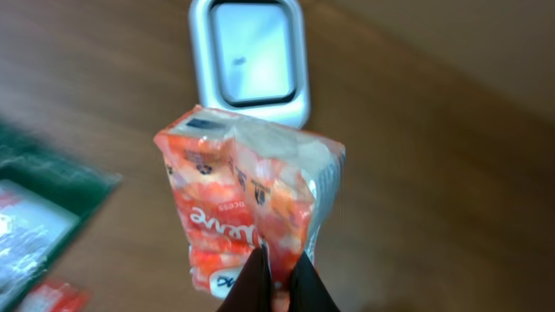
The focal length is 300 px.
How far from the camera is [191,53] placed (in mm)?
294

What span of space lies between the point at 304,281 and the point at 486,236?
0.447m

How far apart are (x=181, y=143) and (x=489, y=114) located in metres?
0.512

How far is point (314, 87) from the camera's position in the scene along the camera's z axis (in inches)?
13.44

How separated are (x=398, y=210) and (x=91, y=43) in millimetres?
368

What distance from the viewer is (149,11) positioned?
0.286m

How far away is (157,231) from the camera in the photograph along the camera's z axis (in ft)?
0.838

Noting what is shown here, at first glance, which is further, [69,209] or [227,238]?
[69,209]

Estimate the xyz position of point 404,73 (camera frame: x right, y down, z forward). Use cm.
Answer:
(17.4, -11.2, 39.9)

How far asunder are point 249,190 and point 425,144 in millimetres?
371

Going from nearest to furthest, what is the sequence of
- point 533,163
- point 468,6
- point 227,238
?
point 227,238 < point 468,6 < point 533,163

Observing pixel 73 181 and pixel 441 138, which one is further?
pixel 441 138

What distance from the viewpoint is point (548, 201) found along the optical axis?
18.48 inches

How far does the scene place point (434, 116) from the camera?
1.332 ft

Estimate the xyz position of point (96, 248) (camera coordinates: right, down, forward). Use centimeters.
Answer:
(-14.6, 7.5, 23.7)

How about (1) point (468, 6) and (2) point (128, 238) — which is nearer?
(2) point (128, 238)

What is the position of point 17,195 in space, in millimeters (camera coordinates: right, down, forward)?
(-193, 29, 217)

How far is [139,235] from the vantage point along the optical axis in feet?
0.819

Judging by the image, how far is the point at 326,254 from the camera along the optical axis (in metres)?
0.311

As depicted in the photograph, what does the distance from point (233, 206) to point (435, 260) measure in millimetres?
359

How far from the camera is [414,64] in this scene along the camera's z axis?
409mm

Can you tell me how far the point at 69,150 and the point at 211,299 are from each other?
0.577 ft

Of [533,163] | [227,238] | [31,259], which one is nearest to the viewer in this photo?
[227,238]
